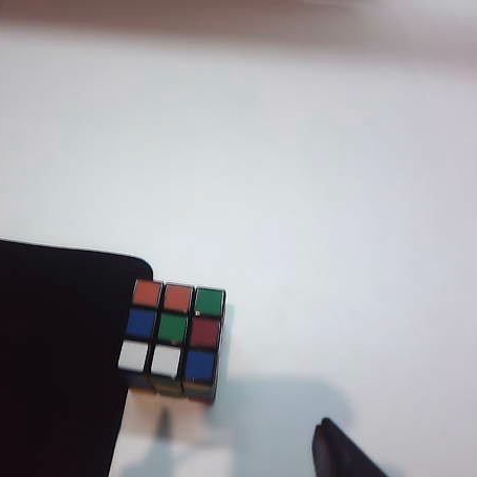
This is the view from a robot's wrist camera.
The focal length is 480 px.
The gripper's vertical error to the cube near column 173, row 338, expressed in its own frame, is 10cm down.
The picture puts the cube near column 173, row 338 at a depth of 27cm.
